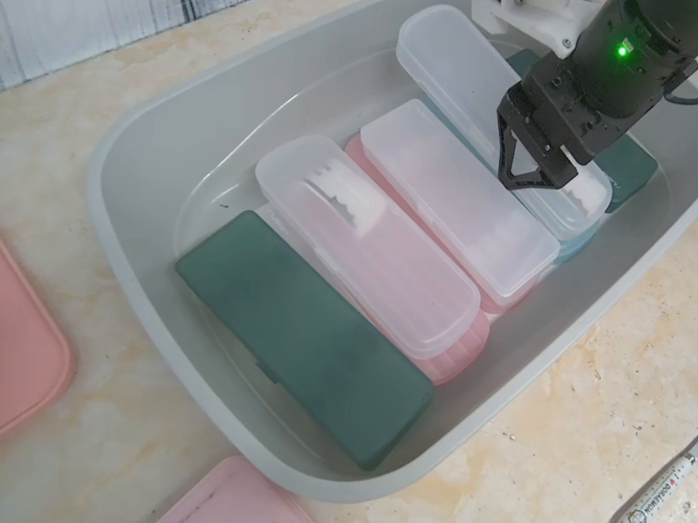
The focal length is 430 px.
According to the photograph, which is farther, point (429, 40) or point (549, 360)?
point (429, 40)

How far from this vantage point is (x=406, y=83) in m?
0.446

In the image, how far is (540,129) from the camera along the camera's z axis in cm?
26.5

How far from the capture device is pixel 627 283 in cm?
25.5

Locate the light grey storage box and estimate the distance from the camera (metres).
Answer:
(132, 122), 0.356 metres

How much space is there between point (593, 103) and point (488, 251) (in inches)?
4.93

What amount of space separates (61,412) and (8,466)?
0.130 feet

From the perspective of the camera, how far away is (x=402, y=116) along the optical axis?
0.392 metres

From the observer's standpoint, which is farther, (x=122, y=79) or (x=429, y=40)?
(x=122, y=79)

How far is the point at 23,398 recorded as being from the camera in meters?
0.369

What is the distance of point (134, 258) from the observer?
0.319 meters

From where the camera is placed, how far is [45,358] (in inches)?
15.02

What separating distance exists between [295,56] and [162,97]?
0.347 feet

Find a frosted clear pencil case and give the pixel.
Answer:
(452, 63)

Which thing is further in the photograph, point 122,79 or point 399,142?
point 122,79

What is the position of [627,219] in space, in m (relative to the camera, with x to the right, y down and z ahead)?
(0.269, -0.040, 0.369)

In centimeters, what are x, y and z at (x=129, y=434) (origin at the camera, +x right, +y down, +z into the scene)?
(-14.8, 11.6, 34.8)

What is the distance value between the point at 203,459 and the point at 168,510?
0.034m

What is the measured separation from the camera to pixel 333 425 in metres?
0.277
